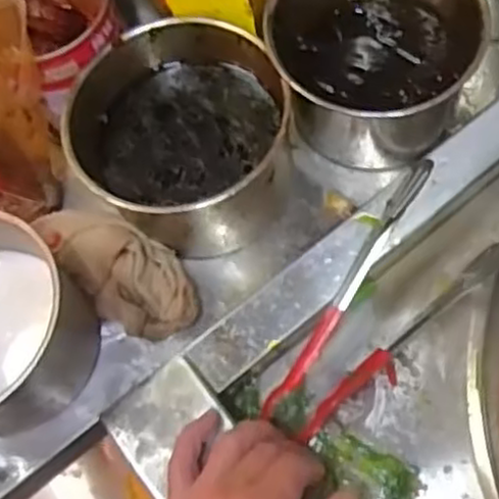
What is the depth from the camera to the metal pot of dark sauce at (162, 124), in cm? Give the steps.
Edge pixels: (184, 18), (184, 259)
Physical size parallel to the image plane ≈ 17.8 cm
Size in the image = 259 - 18 = 241 px
Focal length ≈ 740 px
Depth = focal length × physical size / size in the image = 740 × 17.8 / 241 = 54.7 cm
